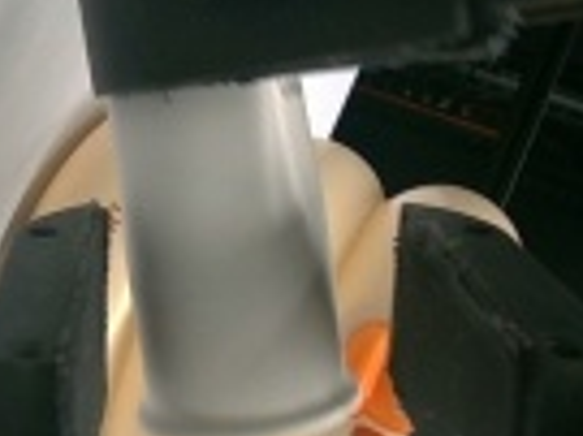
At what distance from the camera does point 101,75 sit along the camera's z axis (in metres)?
0.078

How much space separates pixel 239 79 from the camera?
0.073 meters

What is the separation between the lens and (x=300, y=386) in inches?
4.24

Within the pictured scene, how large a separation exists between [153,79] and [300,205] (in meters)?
0.036

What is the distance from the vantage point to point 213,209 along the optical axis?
0.338 ft

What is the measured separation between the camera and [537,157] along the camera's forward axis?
6.737ft

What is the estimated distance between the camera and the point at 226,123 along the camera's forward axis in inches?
3.99

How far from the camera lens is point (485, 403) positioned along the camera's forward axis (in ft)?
0.270

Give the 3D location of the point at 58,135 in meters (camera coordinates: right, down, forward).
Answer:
(-0.050, -0.018, 0.196)

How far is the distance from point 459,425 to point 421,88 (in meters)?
1.840

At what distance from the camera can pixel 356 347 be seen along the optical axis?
16.9 centimetres

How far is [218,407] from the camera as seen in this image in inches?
4.23

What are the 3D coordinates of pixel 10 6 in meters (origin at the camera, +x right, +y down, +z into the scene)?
(-0.049, -0.037, 0.159)

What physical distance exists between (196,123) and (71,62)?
0.321 feet

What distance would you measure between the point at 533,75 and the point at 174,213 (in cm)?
119.5

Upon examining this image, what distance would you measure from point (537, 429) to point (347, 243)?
0.366 ft

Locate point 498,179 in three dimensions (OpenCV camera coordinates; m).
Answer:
(0.254, -0.048, 1.218)

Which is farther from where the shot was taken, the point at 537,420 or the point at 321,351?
the point at 321,351

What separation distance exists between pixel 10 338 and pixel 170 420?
0.037 meters
